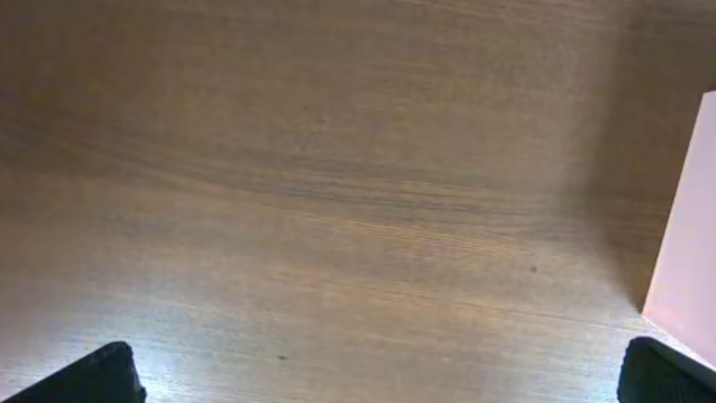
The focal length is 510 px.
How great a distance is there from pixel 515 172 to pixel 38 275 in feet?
1.362

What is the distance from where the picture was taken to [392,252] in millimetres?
416

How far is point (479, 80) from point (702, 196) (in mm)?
183

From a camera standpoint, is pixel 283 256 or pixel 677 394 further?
pixel 283 256

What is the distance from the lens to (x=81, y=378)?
0.081 meters

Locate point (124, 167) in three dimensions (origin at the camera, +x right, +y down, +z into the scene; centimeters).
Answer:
(-19.6, -2.8, 43.5)

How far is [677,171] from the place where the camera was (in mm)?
385

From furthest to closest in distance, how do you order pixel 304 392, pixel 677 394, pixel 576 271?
pixel 304 392 > pixel 576 271 > pixel 677 394

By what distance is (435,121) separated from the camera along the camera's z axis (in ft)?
1.322

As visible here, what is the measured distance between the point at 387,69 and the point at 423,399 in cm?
27.3

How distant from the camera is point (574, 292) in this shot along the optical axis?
1.320 ft

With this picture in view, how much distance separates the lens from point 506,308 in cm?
41.0

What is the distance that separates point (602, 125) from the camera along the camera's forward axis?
38.8 cm

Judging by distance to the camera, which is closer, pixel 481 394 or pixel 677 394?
pixel 677 394

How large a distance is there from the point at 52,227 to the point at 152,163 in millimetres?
106

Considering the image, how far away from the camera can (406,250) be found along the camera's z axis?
1.361 feet

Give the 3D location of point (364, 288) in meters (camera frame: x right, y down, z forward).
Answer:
(0.006, 0.071, 0.421)
